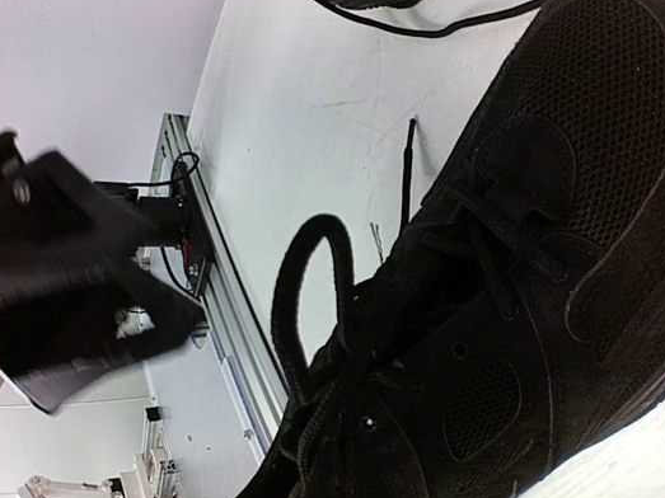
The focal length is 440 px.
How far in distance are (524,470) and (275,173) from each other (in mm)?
305

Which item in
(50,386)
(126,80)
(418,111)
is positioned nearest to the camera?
(50,386)

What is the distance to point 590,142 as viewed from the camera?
8.7cm

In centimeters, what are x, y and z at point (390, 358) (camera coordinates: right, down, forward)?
(1.5, 2.9, 11.3)

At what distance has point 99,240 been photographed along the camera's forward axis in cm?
9.8

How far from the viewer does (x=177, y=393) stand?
63.4 centimetres

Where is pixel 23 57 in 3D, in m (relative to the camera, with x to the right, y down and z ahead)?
(-0.427, -0.256, 0.459)

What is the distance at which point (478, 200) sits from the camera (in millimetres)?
107

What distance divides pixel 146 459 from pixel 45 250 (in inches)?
38.30

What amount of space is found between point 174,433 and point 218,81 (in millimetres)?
566

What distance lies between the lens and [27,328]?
0.381 feet

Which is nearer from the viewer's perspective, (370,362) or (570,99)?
(570,99)

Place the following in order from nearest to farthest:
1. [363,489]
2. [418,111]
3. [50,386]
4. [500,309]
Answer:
[363,489] → [500,309] → [50,386] → [418,111]

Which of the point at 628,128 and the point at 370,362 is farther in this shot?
the point at 370,362

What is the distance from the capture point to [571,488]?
14.8 centimetres

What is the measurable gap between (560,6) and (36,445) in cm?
210.2

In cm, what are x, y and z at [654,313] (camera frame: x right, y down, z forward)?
(8.0, 1.7, 8.8)

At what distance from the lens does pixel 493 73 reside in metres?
0.183

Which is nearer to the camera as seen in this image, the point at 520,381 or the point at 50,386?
the point at 520,381

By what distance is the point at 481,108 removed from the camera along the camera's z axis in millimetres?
121

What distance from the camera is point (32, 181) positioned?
121 mm

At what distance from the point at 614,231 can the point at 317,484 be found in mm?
84

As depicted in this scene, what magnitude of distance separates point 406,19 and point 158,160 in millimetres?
541
